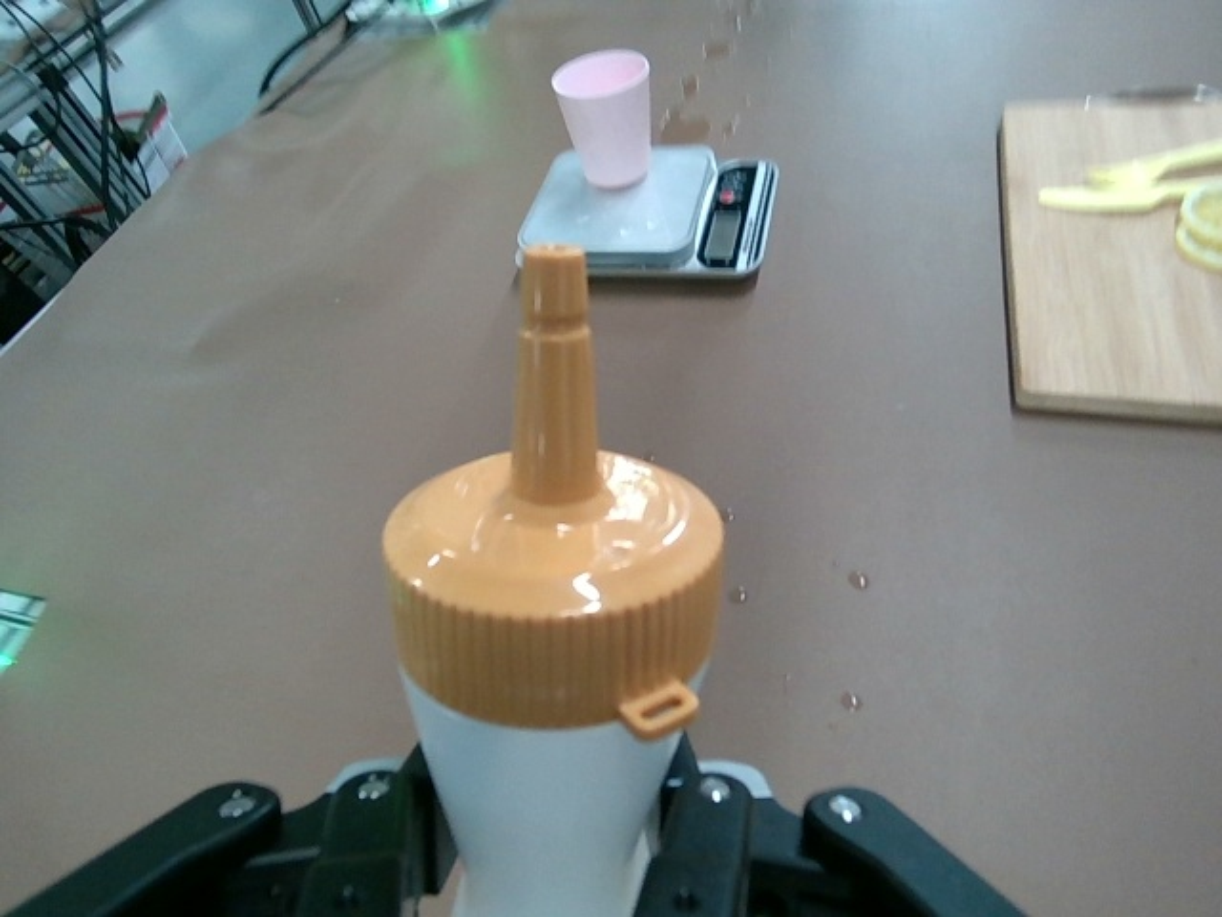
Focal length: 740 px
**Question:** The cup near column 600, row 86 — how wide is it in reality?
**Answer:** About 6.6cm

**Question:** Longest side of the cup near column 600, row 86 — how long?
**Answer:** About 10.4cm

**Question:** What's the as-the-crow-flies distance from the orange cap near column 554, row 564 to the cup near column 600, row 86?
**Answer:** About 59.1cm

**Question:** What is the depth value of the orange cap near column 554, row 564?
**Answer:** About 9.5cm

